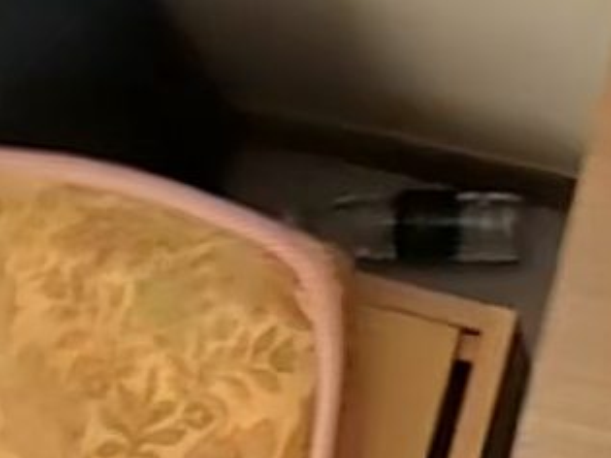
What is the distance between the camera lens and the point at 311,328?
642 mm

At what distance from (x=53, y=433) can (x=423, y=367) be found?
8.74 inches

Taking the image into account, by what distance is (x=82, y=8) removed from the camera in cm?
79.6

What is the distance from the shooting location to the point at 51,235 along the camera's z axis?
0.68 meters

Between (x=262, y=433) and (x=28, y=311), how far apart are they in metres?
0.15

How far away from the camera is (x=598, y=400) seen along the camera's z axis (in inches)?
21.85

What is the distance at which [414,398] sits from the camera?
0.72m

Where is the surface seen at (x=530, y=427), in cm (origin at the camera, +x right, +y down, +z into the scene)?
(10.6, 9.4, 55.3)

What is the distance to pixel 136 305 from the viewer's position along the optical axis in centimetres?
65.1

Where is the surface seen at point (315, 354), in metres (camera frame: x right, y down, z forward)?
(0.006, 0.067, 0.640)

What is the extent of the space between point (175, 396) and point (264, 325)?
0.06 meters

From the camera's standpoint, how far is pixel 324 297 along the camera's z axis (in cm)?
64.8

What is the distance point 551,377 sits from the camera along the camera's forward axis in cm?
55.7

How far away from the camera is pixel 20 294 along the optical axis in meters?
0.67

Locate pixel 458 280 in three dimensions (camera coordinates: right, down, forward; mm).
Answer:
(141, 47, 1081)

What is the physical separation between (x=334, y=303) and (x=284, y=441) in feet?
0.26
